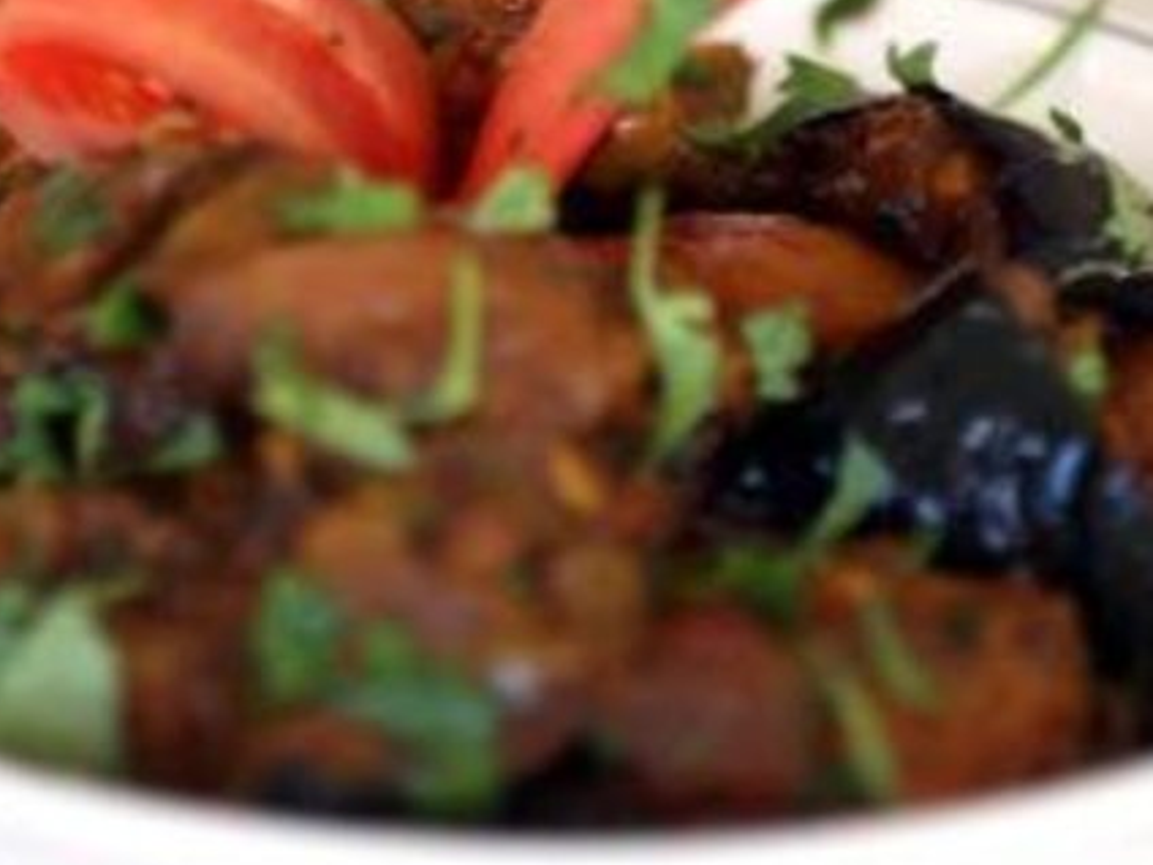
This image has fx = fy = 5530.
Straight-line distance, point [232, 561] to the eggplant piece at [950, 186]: nine centimetres.
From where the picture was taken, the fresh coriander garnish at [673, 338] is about forty-four centimetres away.
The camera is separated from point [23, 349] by forty-five centimetres.
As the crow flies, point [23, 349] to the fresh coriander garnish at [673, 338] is five centimetres.
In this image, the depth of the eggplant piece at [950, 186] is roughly forty-eight centimetres.
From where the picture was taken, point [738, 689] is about forty-two centimetres away.
